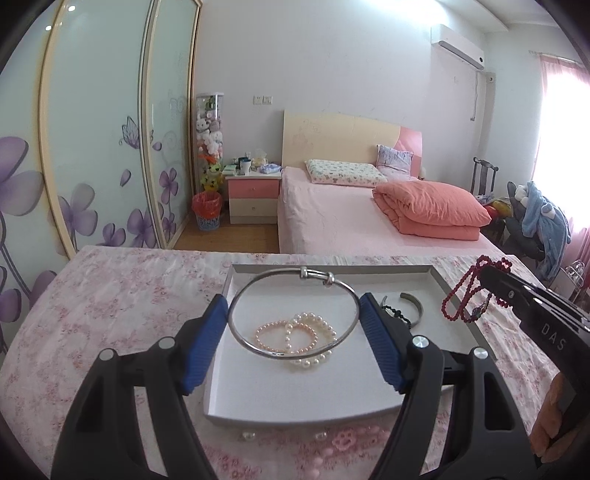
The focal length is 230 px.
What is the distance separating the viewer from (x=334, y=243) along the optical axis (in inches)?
40.29

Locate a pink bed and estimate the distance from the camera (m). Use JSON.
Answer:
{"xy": [350, 218], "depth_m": 1.248}

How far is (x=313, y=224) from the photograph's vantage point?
115.4cm

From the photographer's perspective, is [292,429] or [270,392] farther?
[270,392]

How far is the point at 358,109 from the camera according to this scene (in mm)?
1867

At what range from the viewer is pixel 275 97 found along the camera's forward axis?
1.761 meters

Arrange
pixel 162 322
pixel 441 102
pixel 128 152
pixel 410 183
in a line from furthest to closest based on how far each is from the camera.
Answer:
pixel 441 102, pixel 410 183, pixel 128 152, pixel 162 322

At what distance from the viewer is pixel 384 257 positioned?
40.5 cm

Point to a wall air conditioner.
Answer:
(459, 46)

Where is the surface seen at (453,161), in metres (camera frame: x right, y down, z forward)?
(1.991, -0.994, 2.183)

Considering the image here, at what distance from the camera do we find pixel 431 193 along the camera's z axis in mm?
1112

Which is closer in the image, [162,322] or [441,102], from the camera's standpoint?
[162,322]

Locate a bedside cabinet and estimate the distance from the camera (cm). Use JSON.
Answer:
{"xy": [253, 198], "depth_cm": 187.6}

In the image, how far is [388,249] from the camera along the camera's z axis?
1012mm

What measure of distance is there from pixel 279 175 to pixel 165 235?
1.042 metres

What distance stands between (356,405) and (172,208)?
5.946ft

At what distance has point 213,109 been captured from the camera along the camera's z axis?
1602mm

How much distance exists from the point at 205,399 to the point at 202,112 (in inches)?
80.17

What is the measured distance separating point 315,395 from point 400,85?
256.5 centimetres

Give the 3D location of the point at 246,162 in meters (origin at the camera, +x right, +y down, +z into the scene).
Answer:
(-0.410, -0.671, 1.836)
